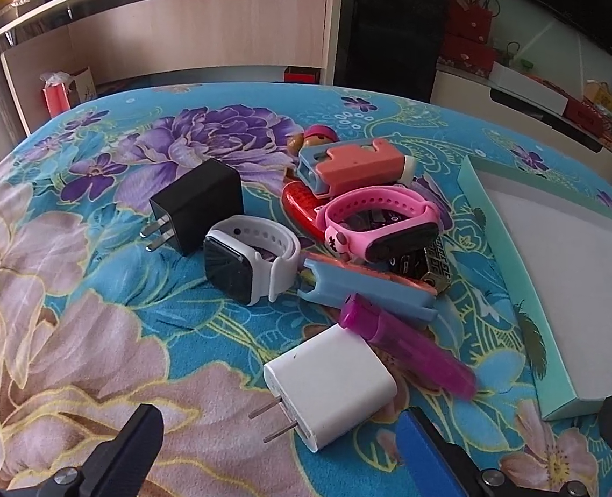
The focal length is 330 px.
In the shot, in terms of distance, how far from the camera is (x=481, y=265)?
21.7 centimetres

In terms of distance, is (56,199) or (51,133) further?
(51,133)

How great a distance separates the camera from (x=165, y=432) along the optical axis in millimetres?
119

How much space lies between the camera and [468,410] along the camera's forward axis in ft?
0.453

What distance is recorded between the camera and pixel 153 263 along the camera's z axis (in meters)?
0.189

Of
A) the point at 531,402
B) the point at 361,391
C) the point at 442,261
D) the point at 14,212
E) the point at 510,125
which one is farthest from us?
the point at 510,125

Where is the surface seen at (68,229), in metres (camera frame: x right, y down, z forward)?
(-0.182, -0.024, 0.210)

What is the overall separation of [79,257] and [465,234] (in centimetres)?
28.5

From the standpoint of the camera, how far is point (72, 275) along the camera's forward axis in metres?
0.176

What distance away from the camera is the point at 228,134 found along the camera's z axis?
0.320m

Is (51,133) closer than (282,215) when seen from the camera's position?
No

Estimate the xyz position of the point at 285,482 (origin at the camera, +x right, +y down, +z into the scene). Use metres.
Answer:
(-0.007, 0.095, 0.110)

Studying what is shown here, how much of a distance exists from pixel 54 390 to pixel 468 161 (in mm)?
345

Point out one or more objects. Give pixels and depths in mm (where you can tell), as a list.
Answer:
- white smartwatch (251, 259): 155 mm
- white charger (330, 395): 118 mm
- pink watch (381, 224)
- black charger (198, 205): 186 mm
- magenta lighter (406, 345): 136 mm

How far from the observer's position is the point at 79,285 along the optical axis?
171 millimetres

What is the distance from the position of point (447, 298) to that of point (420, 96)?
128.1cm

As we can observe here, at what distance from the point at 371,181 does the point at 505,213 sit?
15.2 cm

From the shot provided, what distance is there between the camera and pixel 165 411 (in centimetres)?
12.6
